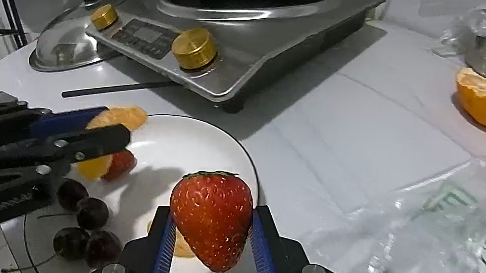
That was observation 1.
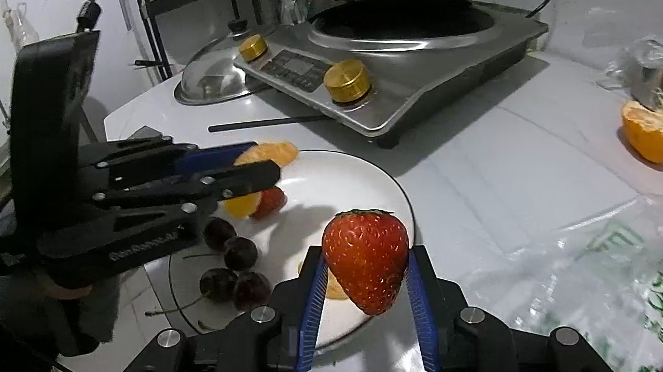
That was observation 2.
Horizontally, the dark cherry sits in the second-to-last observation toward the left.
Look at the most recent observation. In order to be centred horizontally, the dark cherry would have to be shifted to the right.
